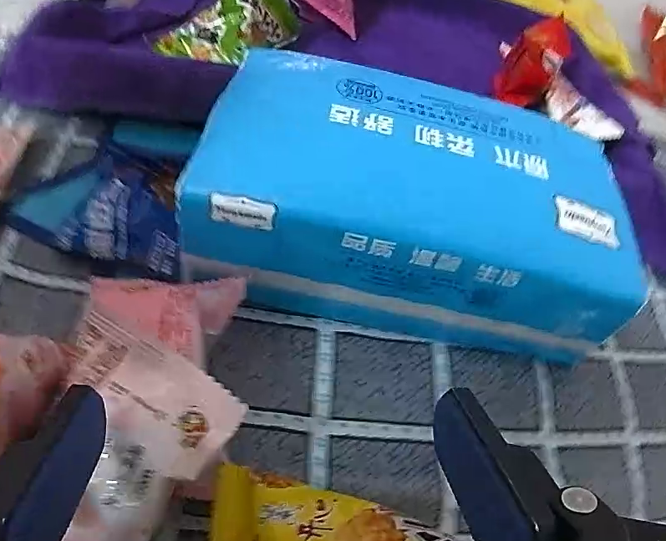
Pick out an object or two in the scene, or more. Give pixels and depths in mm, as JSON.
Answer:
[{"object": "pink packet", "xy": [144, 400], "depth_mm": 127}]

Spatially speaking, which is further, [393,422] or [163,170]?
[163,170]

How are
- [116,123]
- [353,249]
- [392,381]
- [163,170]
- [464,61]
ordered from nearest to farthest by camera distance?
[353,249] → [392,381] → [163,170] → [116,123] → [464,61]

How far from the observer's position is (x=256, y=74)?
6.79 inches

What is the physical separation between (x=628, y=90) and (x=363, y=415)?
390mm

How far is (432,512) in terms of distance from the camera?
0.488 ft

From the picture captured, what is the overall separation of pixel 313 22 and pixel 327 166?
194mm

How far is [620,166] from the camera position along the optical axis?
9.42 inches

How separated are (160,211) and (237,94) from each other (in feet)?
0.173

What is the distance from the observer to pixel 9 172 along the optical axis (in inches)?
7.46

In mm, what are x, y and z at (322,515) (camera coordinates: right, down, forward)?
(-1, 57, 112)

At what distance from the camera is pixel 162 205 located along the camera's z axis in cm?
18.4

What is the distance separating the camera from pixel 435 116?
17.2 centimetres

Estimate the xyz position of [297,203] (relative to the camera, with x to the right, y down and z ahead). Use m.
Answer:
(-0.010, -0.019, 0.142)

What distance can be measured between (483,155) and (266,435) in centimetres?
11.4

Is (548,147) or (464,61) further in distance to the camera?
(464,61)

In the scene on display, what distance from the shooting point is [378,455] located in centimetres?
15.8

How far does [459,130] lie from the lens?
170 mm
